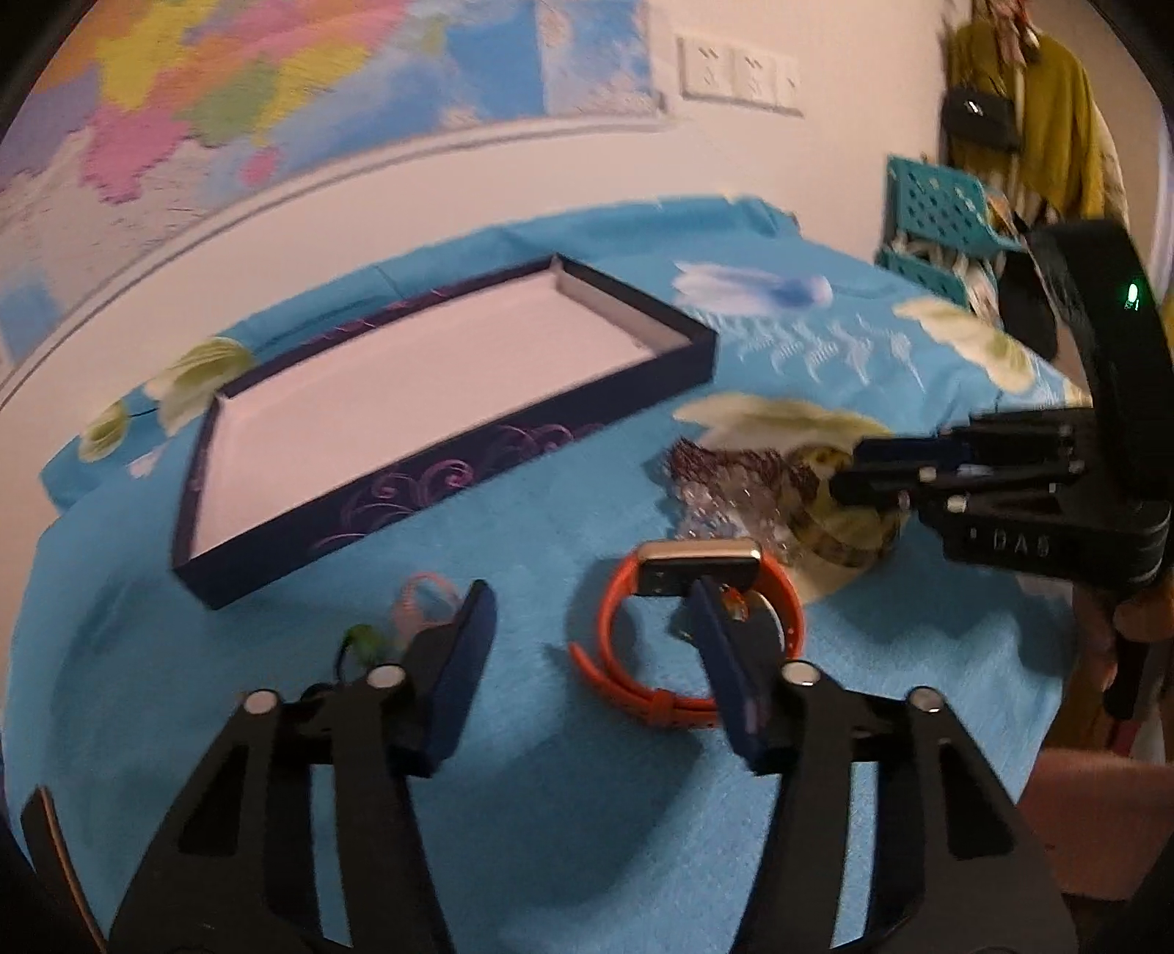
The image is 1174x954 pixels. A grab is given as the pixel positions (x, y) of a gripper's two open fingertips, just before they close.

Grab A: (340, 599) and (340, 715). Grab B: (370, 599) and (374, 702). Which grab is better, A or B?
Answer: B

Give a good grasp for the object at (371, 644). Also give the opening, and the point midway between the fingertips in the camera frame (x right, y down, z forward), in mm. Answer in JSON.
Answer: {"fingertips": [[368, 592], [374, 710]], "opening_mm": 49, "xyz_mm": [-79, 63, 139]}

